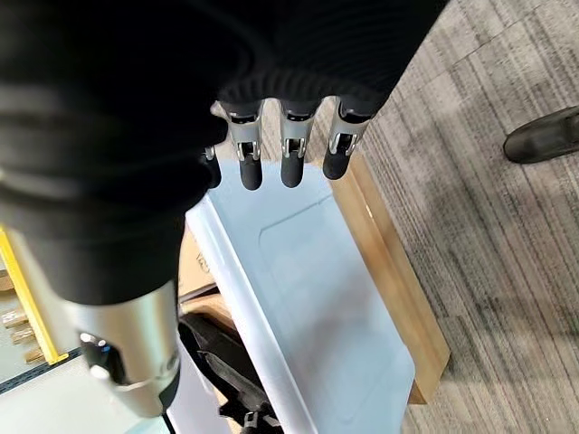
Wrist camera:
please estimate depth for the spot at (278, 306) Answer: 30.2 cm
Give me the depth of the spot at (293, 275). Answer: 34.0 cm
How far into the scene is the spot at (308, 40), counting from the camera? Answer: 5.9 cm
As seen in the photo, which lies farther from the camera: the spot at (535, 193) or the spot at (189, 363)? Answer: the spot at (189, 363)
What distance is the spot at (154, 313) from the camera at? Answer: 6.9 cm
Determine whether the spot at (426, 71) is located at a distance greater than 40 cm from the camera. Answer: yes
